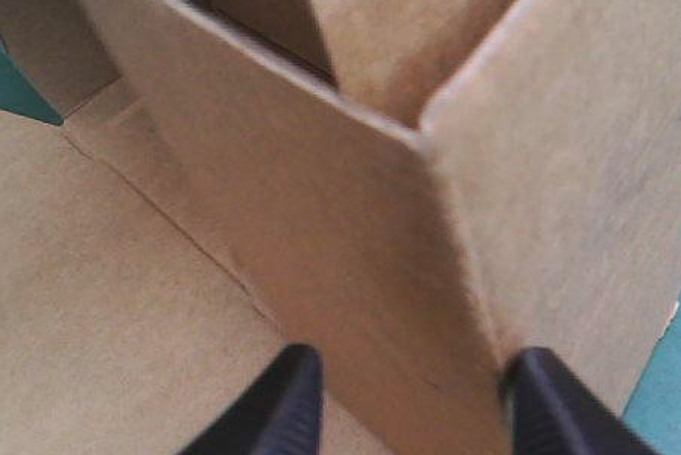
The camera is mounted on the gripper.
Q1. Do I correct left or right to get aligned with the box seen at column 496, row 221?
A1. Right

